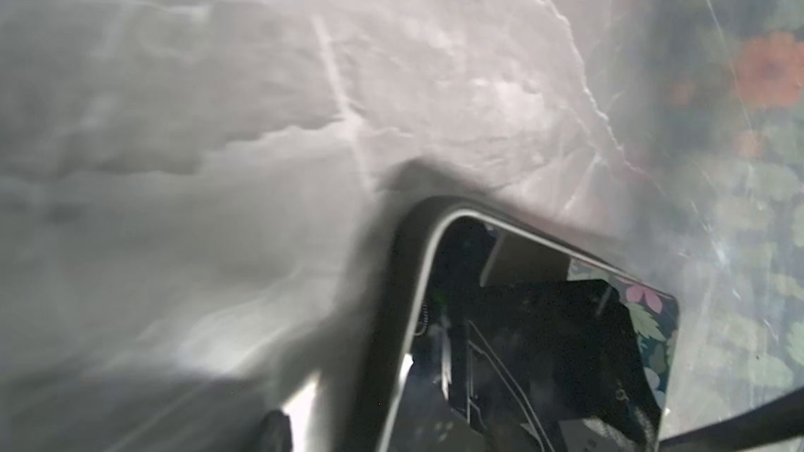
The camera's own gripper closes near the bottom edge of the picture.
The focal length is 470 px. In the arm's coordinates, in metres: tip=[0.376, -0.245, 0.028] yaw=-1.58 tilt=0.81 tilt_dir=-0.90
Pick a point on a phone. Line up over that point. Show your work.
Phone: pixel (518, 332)
Where the gripper would land: (334, 407)
Gap right in the image: about 0.051 m
Gap up in the image: about 0.008 m
Image right, in the arm's axes = (cos(yaw), sin(yaw)) = (cos(-1.58), sin(-1.58)) = (-0.009, -1.000)
Image up, in the arm's axes = (-sin(yaw), cos(yaw)) = (1.000, -0.009)
Move = gap right * image right + gap up * image up = 0.051 * (-0.009, -1.000) + 0.008 * (1.000, -0.009) = (0.008, -0.051) m
Goal = tip + move = (0.376, -0.245) + (0.008, -0.051) = (0.384, -0.296) m
Length of the move = sqrt(0.008^2 + (-0.051)^2) = 0.052 m
Lined up before the move (within 0.02 m)? 0.052 >= 0.02, so no
